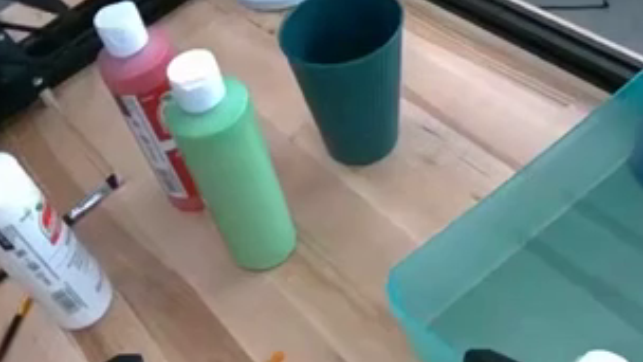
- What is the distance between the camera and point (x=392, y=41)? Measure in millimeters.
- About 439 mm.
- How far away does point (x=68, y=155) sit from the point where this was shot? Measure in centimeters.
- About 59 cm.
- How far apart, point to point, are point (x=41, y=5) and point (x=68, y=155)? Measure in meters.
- About 0.22 m.
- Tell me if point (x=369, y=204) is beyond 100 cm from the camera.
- No.
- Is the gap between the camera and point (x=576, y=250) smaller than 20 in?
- Yes.
